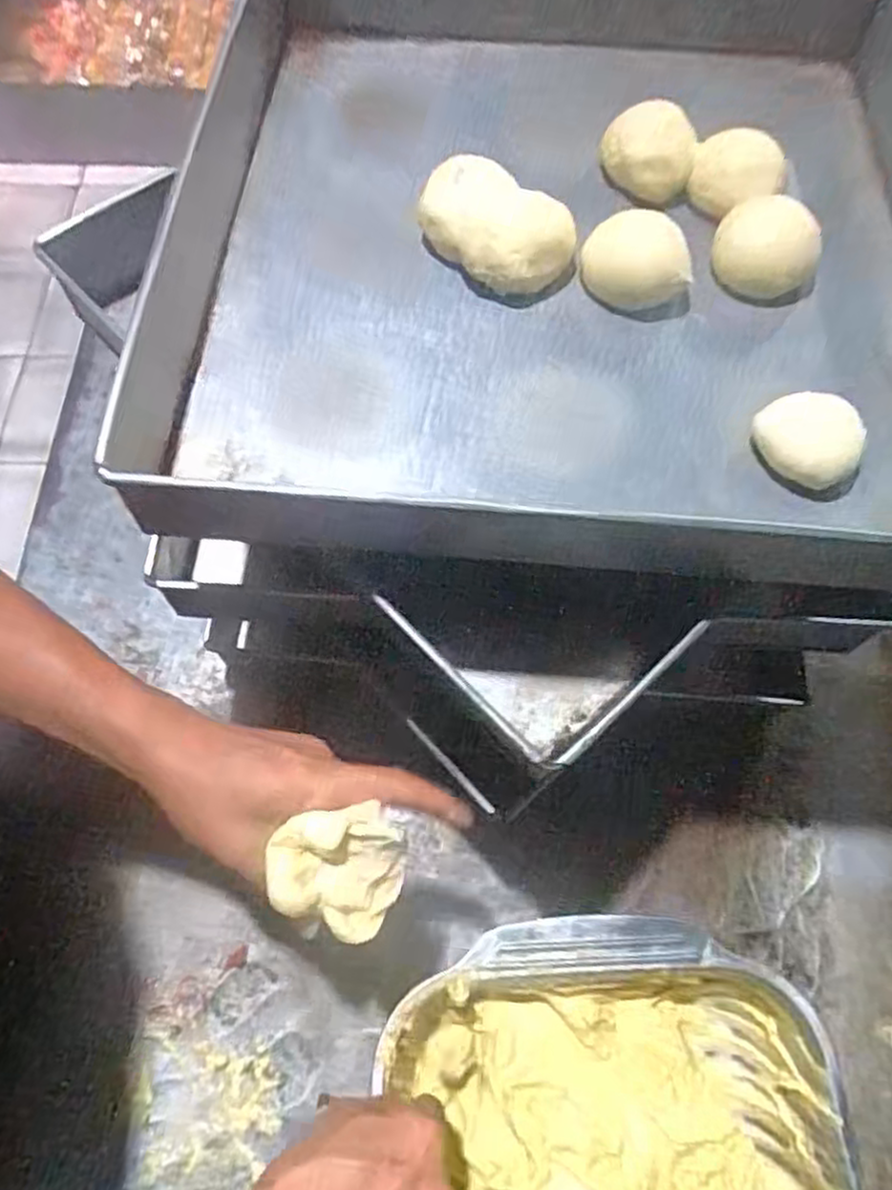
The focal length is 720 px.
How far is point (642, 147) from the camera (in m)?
0.440
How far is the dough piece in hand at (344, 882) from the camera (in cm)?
37.5
